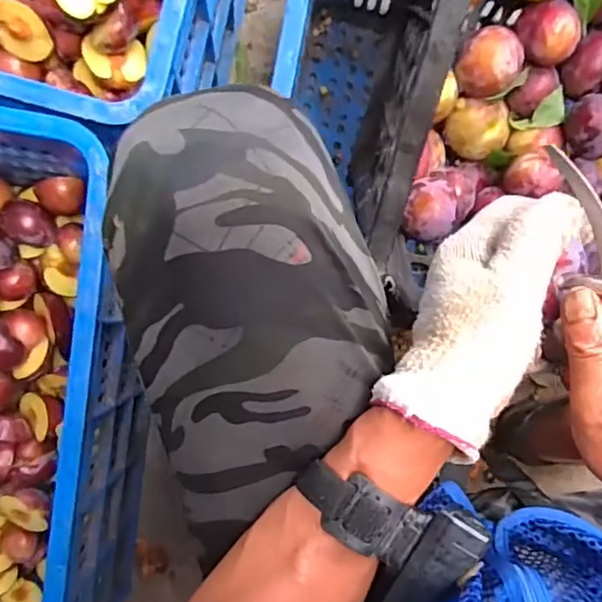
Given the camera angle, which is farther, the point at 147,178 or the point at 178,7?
the point at 178,7

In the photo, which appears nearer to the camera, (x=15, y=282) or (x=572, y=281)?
(x=572, y=281)

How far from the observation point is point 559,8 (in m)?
0.499

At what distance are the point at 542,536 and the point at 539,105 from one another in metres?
0.377

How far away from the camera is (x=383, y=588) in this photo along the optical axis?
0.300 metres

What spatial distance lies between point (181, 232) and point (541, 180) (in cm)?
36.0

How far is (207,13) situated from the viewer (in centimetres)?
58.7

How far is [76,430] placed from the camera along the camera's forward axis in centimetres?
44.1

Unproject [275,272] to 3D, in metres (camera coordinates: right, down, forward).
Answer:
(-0.012, -0.011, 0.288)

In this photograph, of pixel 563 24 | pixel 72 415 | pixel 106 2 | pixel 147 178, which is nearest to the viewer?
pixel 147 178

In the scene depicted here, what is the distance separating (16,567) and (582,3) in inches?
31.34

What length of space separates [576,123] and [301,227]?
1.156ft

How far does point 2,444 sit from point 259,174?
45.3 centimetres

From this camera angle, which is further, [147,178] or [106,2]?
[106,2]

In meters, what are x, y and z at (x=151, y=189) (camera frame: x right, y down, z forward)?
(-0.068, -0.049, 0.278)

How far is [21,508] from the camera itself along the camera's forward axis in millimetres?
582

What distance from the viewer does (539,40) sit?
507 mm

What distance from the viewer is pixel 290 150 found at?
28.5 centimetres

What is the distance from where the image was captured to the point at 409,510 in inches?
11.93

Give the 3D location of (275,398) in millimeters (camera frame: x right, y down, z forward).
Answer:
(-13, 54, 304)

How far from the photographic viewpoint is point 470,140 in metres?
0.544

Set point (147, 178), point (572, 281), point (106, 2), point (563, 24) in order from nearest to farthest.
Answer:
point (147, 178) < point (572, 281) < point (563, 24) < point (106, 2)

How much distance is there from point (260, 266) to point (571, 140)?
37.5cm
